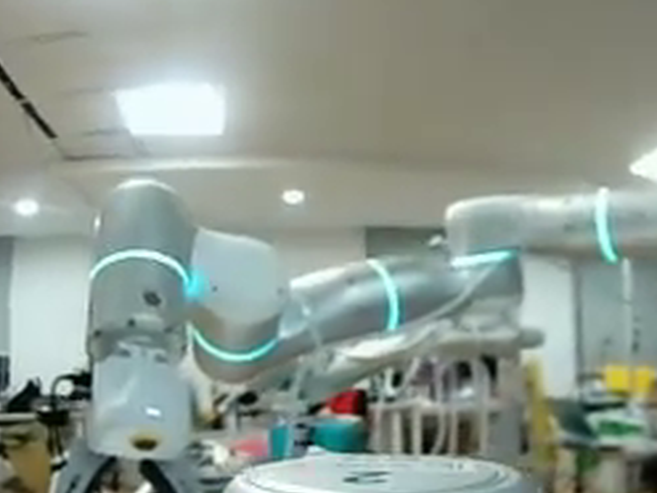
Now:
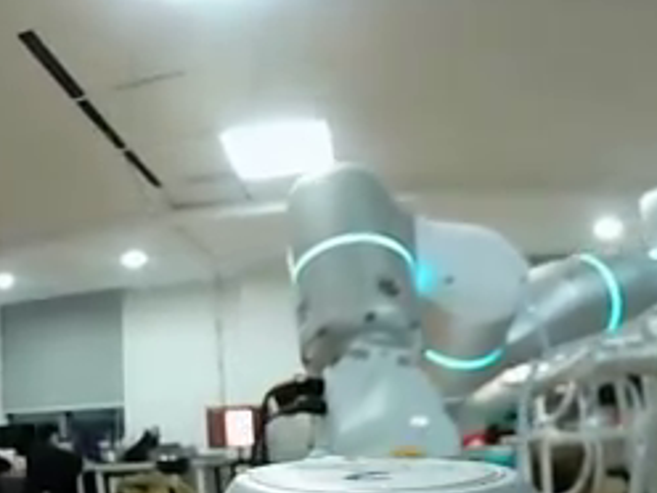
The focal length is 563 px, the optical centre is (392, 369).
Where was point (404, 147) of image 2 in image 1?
[295, 115]
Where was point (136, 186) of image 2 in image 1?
[32, 137]
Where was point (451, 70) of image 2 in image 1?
[346, 45]
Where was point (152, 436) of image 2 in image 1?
[34, 386]
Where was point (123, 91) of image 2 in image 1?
[26, 46]
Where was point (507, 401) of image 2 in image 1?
[354, 373]
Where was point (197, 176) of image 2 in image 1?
[91, 130]
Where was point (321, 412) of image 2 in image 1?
[91, 401]
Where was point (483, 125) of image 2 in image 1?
[374, 100]
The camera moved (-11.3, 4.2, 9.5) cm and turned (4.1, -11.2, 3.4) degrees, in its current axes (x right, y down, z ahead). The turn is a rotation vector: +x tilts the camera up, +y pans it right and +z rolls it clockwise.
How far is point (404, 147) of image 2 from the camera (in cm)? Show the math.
Same point in image 1: (295, 115)
Lens distortion: too large to triangulate
Depth ≈ 323.9 cm
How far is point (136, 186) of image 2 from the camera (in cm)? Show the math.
Same point in image 1: (32, 137)
Lens distortion: too large to triangulate
Depth ≈ 325.3 cm
